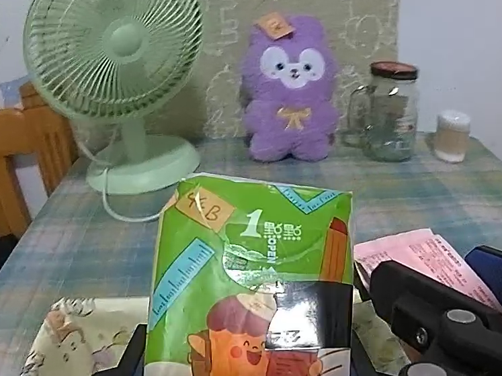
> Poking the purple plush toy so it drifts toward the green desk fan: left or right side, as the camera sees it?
right
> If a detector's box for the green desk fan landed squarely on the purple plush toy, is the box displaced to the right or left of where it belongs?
right
